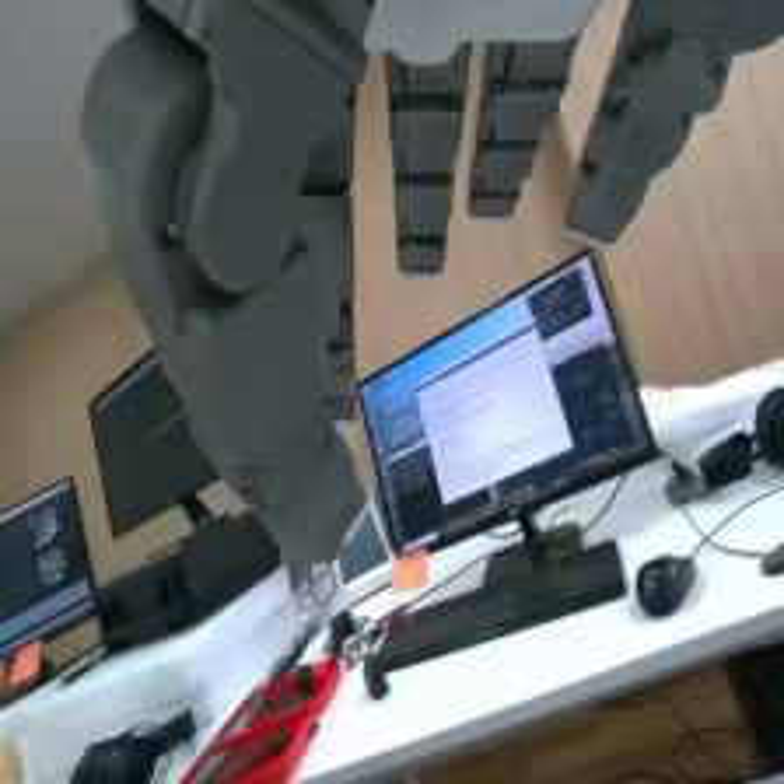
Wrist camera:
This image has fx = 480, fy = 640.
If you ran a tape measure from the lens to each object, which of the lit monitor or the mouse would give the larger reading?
The lit monitor.
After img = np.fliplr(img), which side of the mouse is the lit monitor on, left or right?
Right.
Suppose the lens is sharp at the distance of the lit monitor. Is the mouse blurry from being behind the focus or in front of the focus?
In front of the focus.
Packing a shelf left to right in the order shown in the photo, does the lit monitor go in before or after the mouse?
Before.
